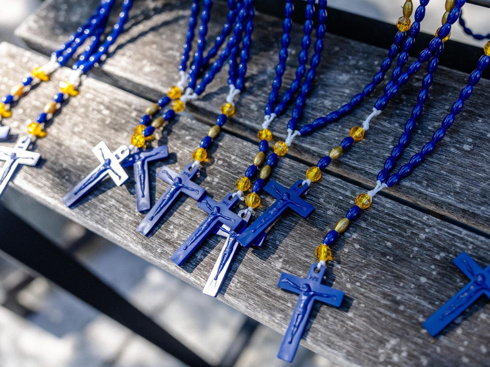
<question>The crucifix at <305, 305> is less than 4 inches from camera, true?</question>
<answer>No.</answer>
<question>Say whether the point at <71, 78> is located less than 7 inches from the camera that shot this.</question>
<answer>No.</answer>
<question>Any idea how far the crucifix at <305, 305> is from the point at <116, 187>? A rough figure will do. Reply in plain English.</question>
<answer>The real-world distance between the crucifix at <305, 305> and the point at <116, 187> is approximately 4 inches.</answer>
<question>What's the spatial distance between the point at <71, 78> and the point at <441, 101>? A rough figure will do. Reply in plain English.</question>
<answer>The vector from the point at <71, 78> to the point at <441, 101> has a length of 7 inches.</answer>
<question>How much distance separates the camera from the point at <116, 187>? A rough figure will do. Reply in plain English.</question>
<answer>In camera coordinates, the point at <116, 187> has a depth of 12 inches.</answer>
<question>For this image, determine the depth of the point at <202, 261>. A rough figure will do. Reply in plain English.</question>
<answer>Measured from the camera, the point at <202, 261> is 11 inches away.</answer>
